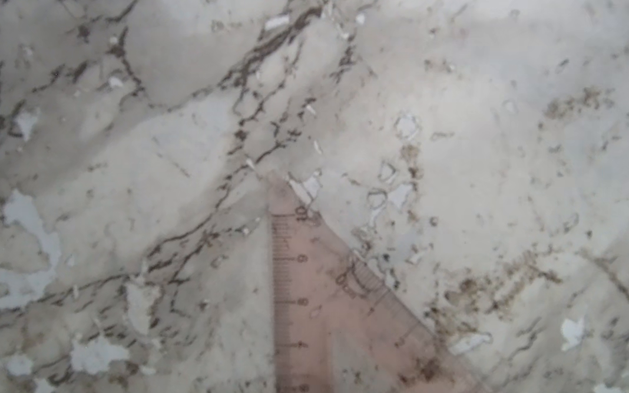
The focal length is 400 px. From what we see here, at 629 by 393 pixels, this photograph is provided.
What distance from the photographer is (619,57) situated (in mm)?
103

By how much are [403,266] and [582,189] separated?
0.049 metres

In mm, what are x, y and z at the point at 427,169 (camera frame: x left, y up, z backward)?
(-28, 6, -98)

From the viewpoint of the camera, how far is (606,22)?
103 millimetres

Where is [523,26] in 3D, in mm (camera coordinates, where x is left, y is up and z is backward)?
(-52, 40, -100)

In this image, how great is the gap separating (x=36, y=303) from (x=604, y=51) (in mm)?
150

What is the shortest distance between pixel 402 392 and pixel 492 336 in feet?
0.086

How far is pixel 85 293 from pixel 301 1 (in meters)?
0.082

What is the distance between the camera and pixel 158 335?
0.092 metres

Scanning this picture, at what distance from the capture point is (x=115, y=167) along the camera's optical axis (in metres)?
0.091

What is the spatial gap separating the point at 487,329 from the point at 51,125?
11.4 cm

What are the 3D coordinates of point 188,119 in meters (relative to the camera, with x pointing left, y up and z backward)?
(0.030, 0.017, -0.093)

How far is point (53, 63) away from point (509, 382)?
13.0cm

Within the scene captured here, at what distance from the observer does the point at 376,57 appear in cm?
9.7

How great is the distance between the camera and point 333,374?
0.311ft

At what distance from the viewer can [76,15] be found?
3.54 inches

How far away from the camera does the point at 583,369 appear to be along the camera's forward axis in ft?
0.334

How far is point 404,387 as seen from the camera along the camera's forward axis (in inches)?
3.78
